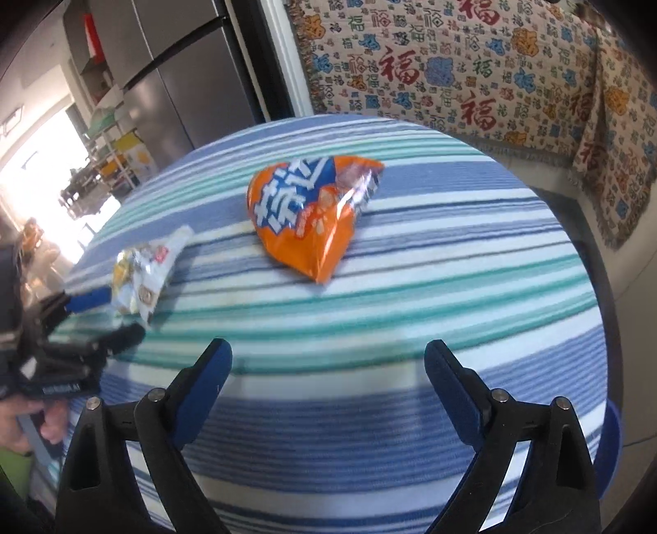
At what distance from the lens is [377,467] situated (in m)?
0.09

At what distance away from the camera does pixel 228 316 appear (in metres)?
0.16

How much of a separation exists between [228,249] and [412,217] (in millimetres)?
147

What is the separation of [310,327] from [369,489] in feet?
0.31

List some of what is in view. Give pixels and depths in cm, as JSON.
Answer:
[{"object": "orange bag", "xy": [312, 214], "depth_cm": 14.9}, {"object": "bread wrapper", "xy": [144, 271], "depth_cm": 16.9}]

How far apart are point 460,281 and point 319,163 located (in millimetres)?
124

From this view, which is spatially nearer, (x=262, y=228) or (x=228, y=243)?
(x=262, y=228)

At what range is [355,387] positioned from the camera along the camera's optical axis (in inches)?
4.65

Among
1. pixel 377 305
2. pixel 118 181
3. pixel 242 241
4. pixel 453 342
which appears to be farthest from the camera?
pixel 118 181

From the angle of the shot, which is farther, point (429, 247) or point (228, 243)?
point (228, 243)

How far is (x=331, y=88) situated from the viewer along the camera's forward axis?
65.5cm

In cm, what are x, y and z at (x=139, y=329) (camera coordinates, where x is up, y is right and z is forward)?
(-4.6, -14.9, 15.9)

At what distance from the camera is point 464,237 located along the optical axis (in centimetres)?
15.9

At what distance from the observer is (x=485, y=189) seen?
18.3 cm

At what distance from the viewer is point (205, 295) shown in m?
0.17

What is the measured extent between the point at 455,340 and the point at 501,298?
0.138 ft

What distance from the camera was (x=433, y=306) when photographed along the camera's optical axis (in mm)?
135

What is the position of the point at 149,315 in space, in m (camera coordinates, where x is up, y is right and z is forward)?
(-0.034, -0.138, 0.161)
